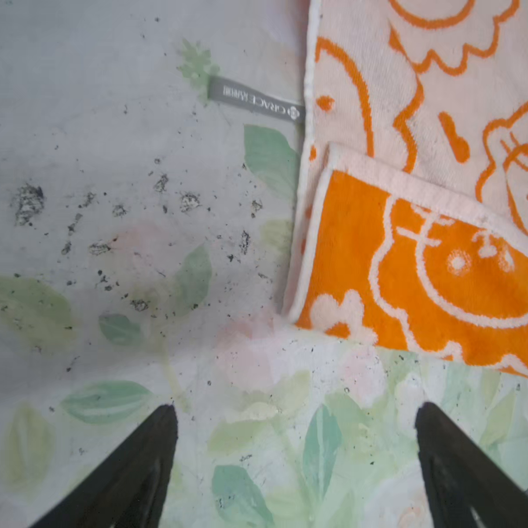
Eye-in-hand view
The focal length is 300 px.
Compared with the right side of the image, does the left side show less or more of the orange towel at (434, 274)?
Less

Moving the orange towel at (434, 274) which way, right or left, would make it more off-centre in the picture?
Right

